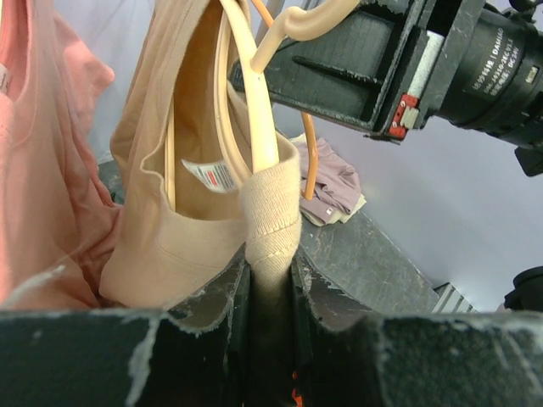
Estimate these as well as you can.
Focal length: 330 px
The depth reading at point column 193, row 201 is 8 inches.
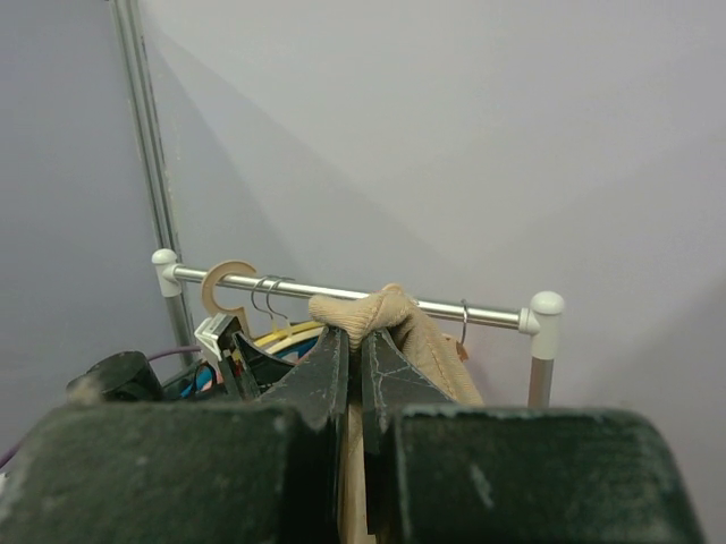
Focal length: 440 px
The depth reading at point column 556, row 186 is 22 inches.
